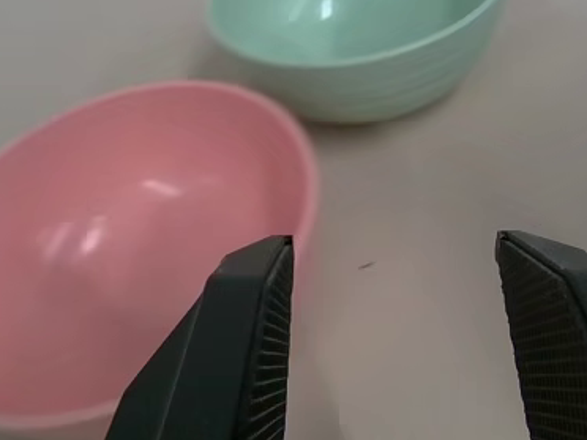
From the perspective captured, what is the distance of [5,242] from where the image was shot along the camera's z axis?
0.250 m

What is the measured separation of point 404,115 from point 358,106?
0.030 m

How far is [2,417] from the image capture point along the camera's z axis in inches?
6.73

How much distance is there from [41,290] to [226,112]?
0.325ft

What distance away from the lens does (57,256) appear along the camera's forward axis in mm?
256

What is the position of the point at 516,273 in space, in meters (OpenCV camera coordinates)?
(0.033, 0.008, 0.089)

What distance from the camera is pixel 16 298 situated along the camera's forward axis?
0.798 feet

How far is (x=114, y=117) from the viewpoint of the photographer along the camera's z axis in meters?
0.262

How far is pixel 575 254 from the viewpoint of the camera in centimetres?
8.0

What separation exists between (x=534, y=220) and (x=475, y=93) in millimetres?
76

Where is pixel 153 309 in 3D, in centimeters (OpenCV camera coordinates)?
(-5.1, 3.3, 23.5)

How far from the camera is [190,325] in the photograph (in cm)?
7.2

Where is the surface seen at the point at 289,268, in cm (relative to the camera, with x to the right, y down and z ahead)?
(0.0, 0.7, 9.1)

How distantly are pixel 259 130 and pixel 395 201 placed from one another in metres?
0.060

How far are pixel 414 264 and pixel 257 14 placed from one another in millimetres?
161

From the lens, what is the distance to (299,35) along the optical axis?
1.072ft

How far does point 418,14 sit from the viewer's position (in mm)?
313
